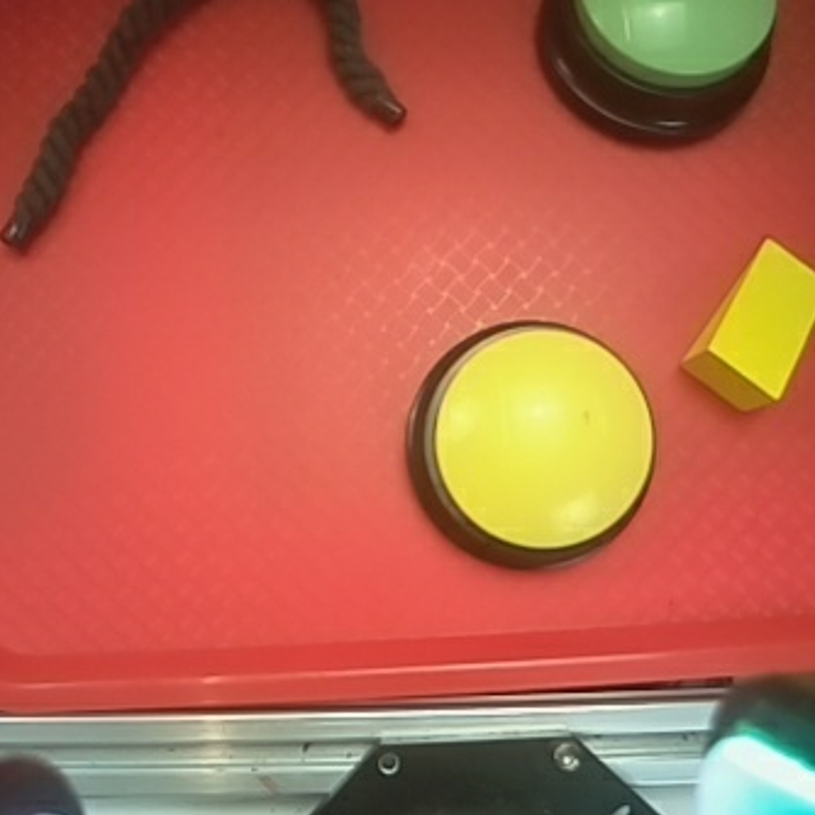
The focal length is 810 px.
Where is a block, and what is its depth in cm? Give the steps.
Location: (760, 325)
Opposite edges: (723, 303), (801, 357)
Size in pixels = sqrt((801 - 723)**2 + (357 - 303)**2) = 95 px
True size ~ 3.4 cm
Depth = focal length * true size / size in pixels = 810 * 3.4 / 95 = 29.0 cm
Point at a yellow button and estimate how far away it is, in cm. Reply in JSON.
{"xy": [540, 438], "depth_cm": 26.2}
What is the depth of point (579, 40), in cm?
27.6
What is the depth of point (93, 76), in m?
0.29
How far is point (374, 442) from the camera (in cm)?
29.1
